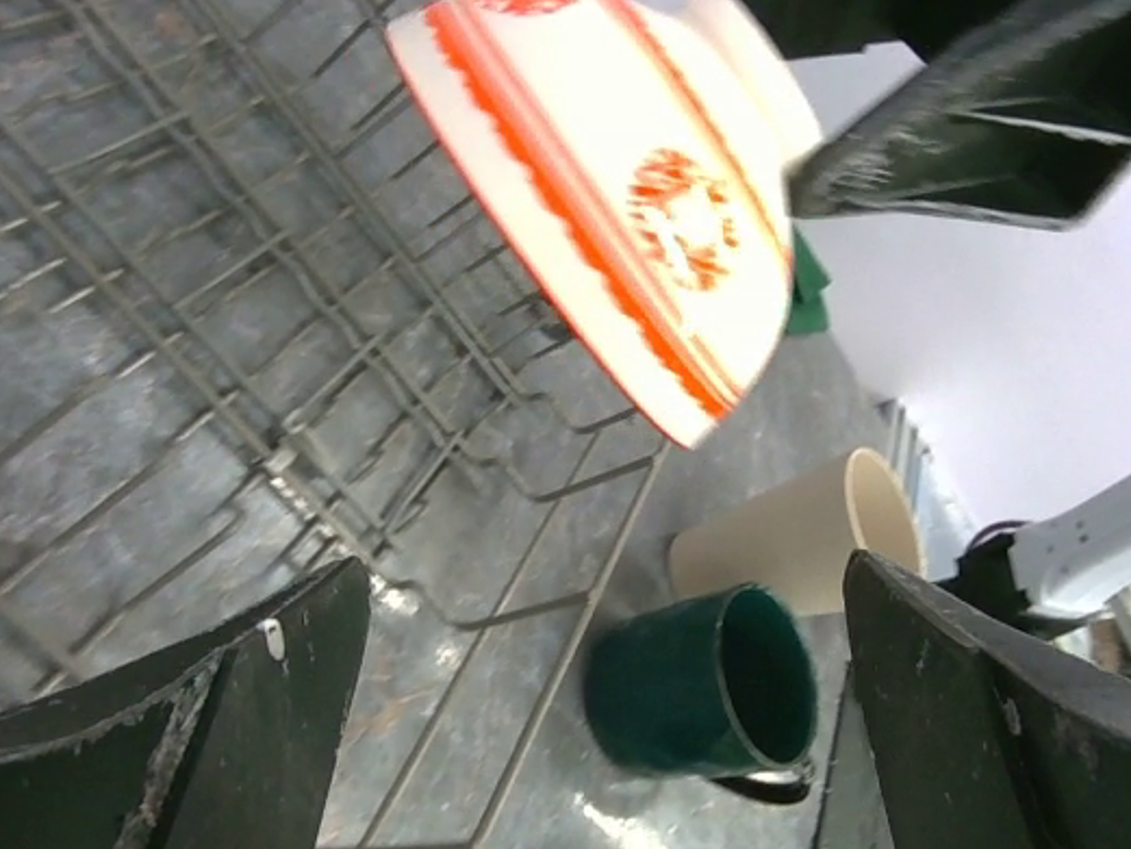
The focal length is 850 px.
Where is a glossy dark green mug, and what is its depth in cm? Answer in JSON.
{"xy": [700, 689], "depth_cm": 38.0}
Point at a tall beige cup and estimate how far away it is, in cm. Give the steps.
Position in the image: (791, 537)
Endpoints: (767, 492), (823, 613)
Size in the image = √((823 − 767)² + (613 − 492)²) = 133 px
Physical size ≈ 7.2 cm
Distance from the camera = focal length × physical size ÷ size in the image = 850 × 7.2 ÷ 133 = 46.0 cm
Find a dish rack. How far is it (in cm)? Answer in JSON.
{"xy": [233, 344], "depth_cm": 33.7}
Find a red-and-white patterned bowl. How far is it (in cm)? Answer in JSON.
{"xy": [624, 135], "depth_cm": 14.5}
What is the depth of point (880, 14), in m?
0.231
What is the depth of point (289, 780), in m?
0.113
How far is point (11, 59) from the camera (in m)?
0.303
